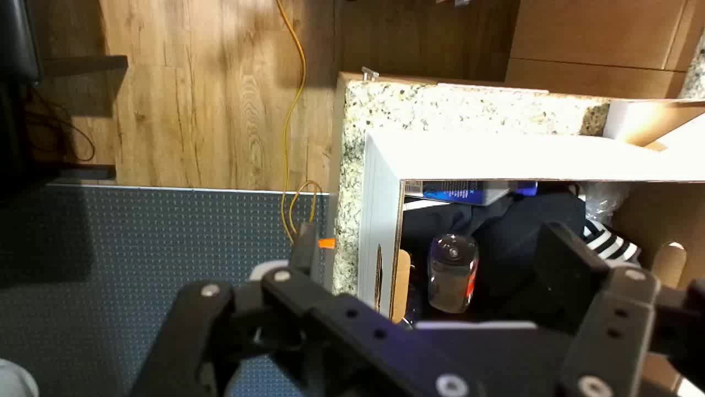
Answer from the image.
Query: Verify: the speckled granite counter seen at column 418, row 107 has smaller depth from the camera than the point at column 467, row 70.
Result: Yes.
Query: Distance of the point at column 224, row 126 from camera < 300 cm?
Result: Yes.
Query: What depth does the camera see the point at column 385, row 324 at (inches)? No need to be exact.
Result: 3
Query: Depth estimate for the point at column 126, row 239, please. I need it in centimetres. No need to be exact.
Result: 160
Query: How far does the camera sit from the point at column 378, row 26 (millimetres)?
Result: 1417
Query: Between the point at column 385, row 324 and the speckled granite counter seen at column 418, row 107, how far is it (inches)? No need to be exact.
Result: 23
